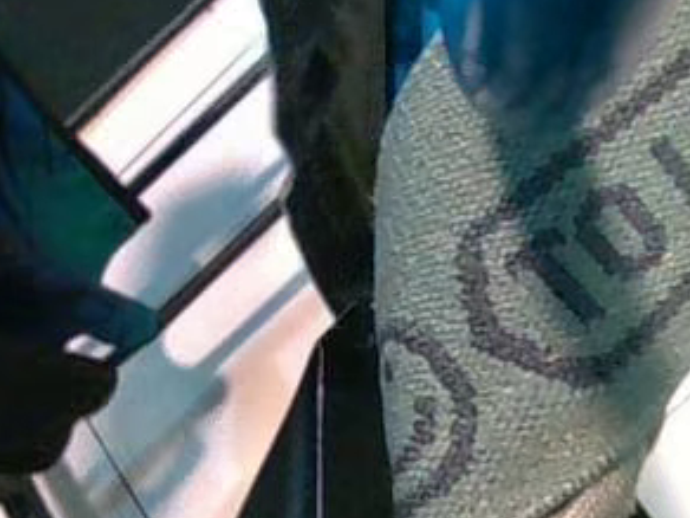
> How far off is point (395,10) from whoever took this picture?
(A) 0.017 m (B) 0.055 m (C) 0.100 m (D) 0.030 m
C
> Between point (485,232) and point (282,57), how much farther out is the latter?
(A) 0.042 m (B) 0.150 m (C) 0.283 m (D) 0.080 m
A
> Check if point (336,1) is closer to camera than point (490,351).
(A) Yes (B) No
B
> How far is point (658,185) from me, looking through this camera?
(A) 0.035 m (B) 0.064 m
B
